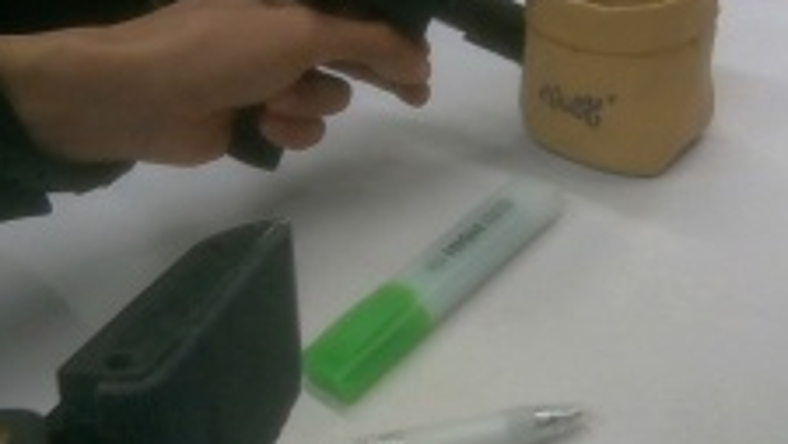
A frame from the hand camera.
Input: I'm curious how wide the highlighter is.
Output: about 23 mm
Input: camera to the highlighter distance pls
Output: about 252 mm
